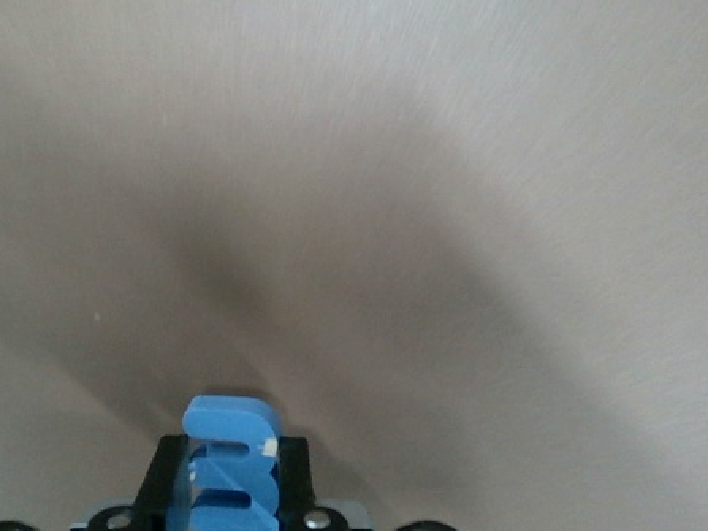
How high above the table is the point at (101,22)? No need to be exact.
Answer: 0 millimeters
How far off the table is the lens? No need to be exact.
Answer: 153 millimeters
